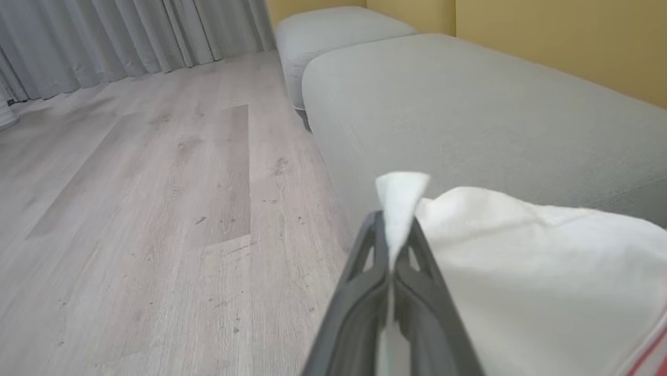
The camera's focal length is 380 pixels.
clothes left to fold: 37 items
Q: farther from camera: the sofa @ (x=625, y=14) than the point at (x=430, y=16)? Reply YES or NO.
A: NO
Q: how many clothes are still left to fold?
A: there are 37 items left to fold.
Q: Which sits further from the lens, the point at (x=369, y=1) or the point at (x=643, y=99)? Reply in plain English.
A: Seen from the camera, of the point at (x=643, y=99) and the point at (x=369, y=1) the further one is the point at (x=369, y=1).
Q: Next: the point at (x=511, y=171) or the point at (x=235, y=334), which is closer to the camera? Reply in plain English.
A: Checking the point at (x=511, y=171) against the point at (x=235, y=334), the one with less depth is the point at (x=511, y=171).
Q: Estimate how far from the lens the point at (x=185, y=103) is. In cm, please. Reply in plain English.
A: The camera sees the point at (x=185, y=103) at a depth of 233.5 cm.
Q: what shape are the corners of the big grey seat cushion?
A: the corners are rounded.
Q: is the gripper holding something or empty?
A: holding a bit of white cloth
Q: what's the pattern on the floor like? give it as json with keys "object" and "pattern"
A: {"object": "floor", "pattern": "wood grain planks"}
